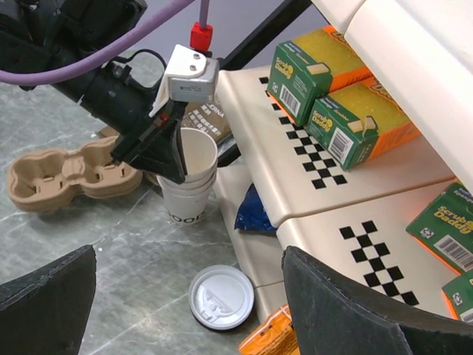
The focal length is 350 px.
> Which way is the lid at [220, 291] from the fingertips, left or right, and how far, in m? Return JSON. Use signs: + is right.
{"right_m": 0.030}
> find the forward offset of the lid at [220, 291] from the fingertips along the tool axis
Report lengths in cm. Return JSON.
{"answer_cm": 15.1}
